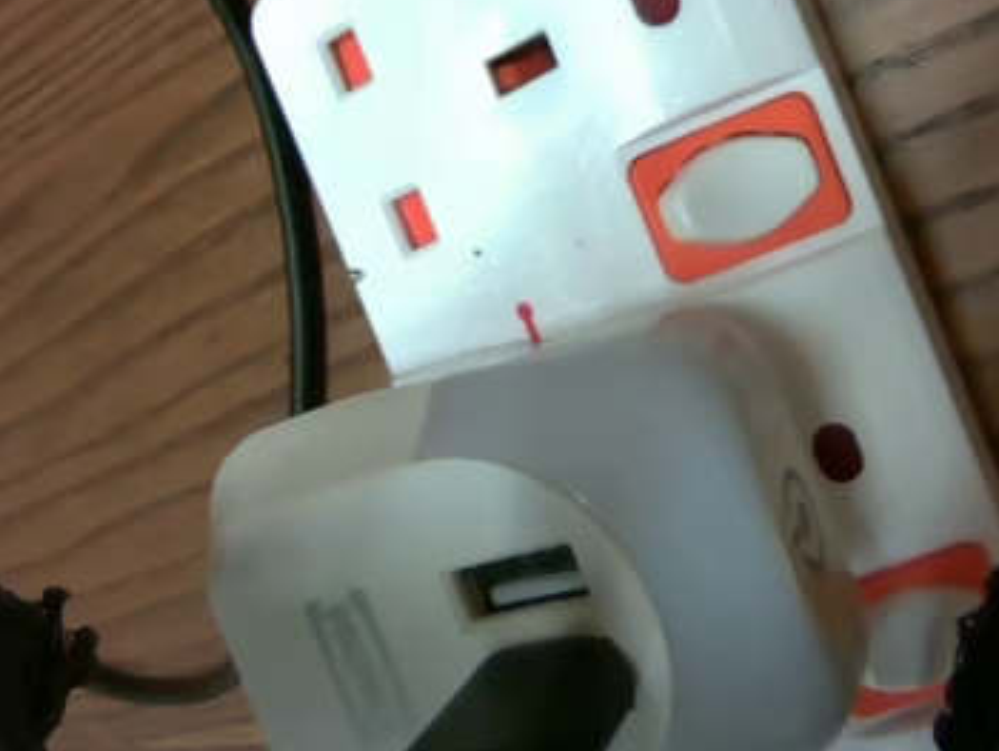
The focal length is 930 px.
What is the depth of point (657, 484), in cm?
7.8
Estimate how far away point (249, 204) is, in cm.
16.4
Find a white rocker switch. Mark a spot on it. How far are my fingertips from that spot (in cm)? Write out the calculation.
Where the fingertips would meet: pixel (512, 644), depth ≈ 9.5 cm
White rocker switch: pixel (743, 187), depth ≈ 10.3 cm
Forward = object depth - fingertip depth = 10.3 - 9.5 = 0.8 cm
Right of the fingertips ≈ 2.6 cm
Down from the fingertips ≈ -4.8 cm
Distance = √(forward² + right² + down²) = √(0.8² + 2.6² + (-4.8)²) = 5.5 cm
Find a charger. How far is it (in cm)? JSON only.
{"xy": [723, 509], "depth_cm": 7.8}
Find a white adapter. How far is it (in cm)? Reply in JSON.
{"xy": [469, 512], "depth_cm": 8.4}
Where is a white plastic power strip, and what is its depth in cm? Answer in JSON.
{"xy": [552, 112], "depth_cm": 10.9}
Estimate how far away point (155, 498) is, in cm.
18.9
